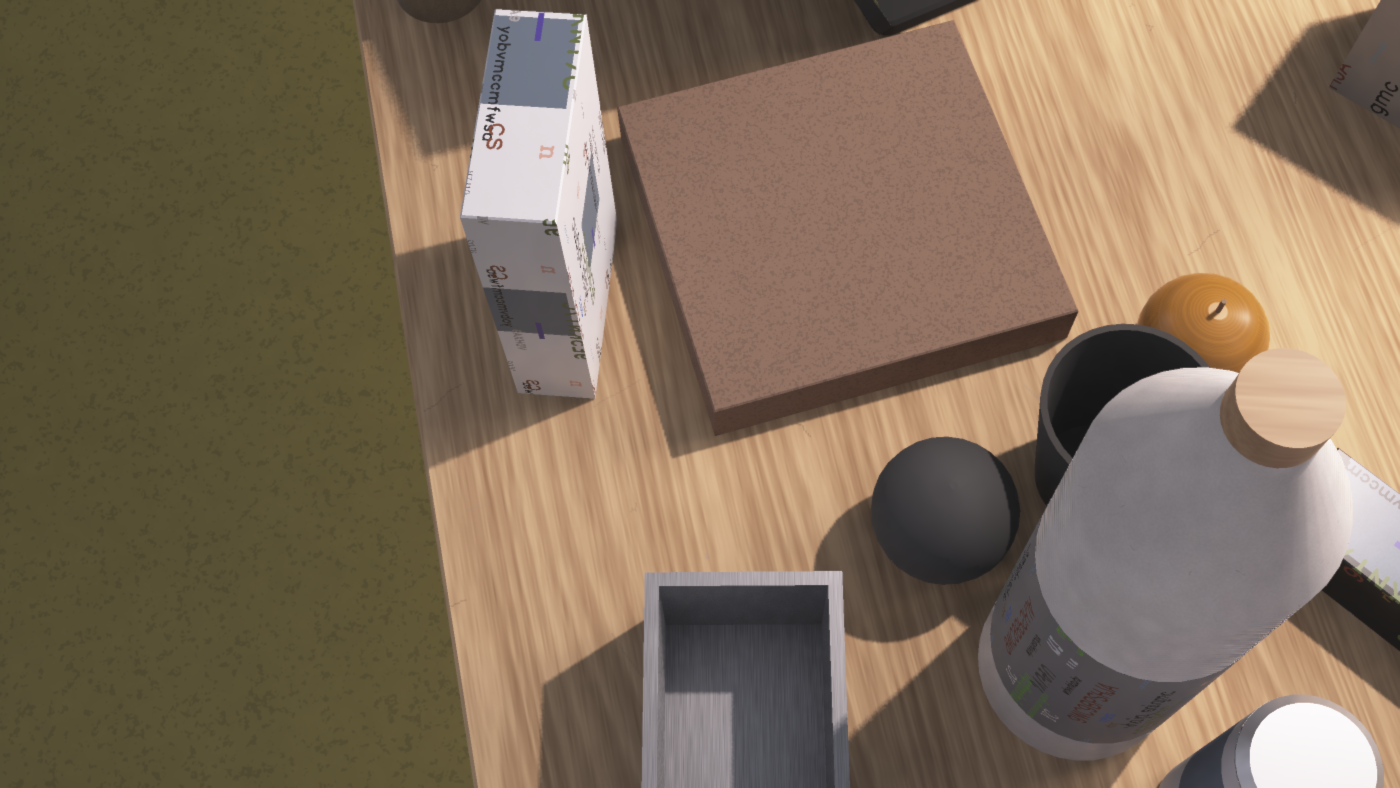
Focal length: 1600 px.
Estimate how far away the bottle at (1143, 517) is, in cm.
52.3
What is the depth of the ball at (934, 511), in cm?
69.8
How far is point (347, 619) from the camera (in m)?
1.61
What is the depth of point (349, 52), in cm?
188.1
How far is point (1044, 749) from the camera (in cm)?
70.6
